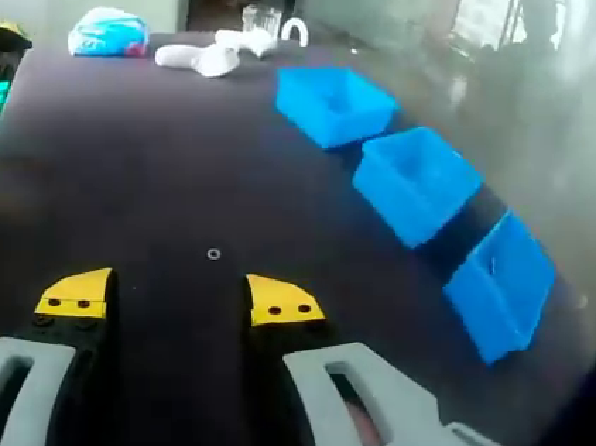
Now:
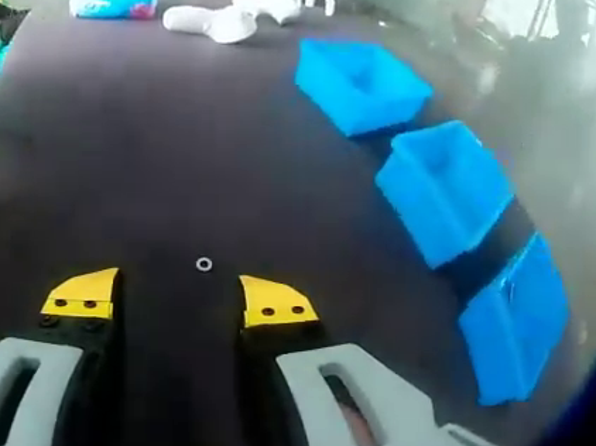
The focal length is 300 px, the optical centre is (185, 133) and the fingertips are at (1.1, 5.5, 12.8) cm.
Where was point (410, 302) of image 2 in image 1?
[395, 282]
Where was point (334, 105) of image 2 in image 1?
[311, 123]
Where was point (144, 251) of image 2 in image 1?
[146, 254]
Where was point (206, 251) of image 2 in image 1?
[213, 246]
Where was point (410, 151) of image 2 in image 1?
[380, 154]
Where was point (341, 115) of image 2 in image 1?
[317, 131]
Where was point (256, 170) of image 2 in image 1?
[248, 180]
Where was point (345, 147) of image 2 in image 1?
[323, 159]
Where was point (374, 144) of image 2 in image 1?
[349, 154]
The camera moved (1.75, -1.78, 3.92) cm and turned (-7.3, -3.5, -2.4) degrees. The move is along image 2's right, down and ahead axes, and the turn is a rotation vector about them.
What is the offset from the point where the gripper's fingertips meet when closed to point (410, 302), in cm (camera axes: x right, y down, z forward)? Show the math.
Same point in image 1: (395, 282)
Lens distortion: too large to triangulate
Estimated depth ~ 14.9 cm
Right of the camera ~ 16.8 cm
Down from the camera ~ 12.7 cm
From the fingertips = (right, down, depth) - fingertips = (16.8, 12.7, 14.9) - (1.1, 5.5, 12.8) = (15.7, 7.2, 2.1) cm
Between the fingers? no
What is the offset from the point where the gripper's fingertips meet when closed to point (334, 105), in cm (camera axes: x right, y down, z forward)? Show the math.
Same point in image 1: (311, 123)
Lens distortion: too large to triangulate
Estimated depth ~ 29.1 cm
Right of the camera ~ 15.9 cm
Down from the camera ~ -3.1 cm
From the fingertips = (right, down, depth) - fingertips = (15.9, -3.1, 29.1) - (1.1, 5.5, 12.8) = (14.8, -8.6, 16.3) cm
Between the fingers? no
